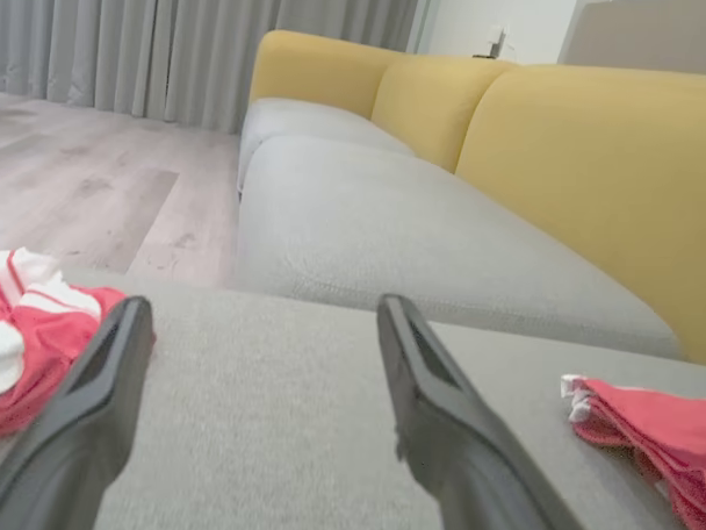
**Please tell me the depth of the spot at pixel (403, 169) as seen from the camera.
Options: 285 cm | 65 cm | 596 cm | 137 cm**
137 cm

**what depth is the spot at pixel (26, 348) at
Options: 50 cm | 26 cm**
26 cm

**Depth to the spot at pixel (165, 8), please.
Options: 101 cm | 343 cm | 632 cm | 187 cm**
343 cm

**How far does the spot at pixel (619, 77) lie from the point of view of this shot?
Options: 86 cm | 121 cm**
121 cm

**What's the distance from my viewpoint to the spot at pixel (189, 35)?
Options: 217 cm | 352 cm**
352 cm

